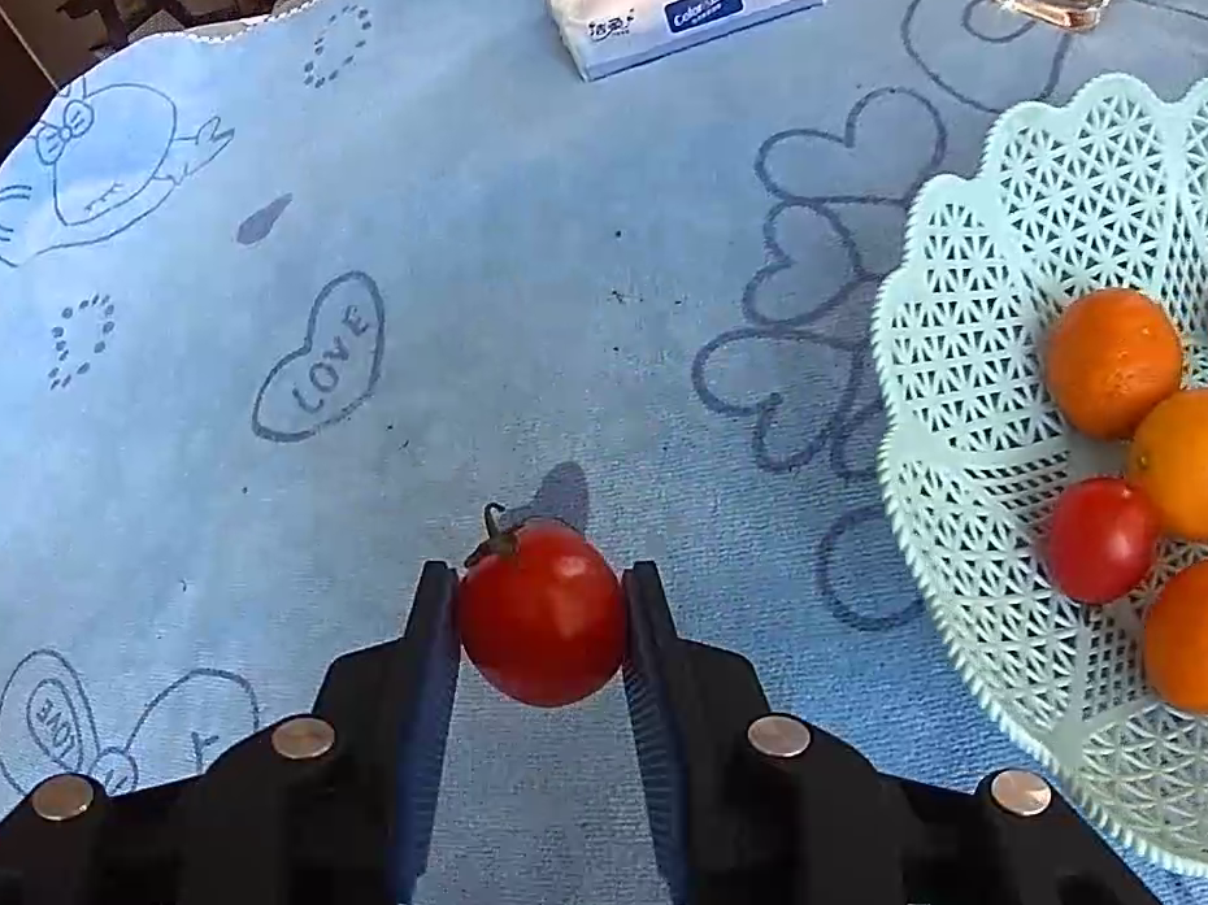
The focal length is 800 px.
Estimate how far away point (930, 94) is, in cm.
27.1
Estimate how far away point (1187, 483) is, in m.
0.13
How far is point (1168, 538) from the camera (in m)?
0.14
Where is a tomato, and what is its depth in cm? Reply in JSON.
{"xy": [542, 626], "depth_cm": 11.1}
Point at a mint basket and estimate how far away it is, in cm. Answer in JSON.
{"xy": [1035, 266], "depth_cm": 18.7}
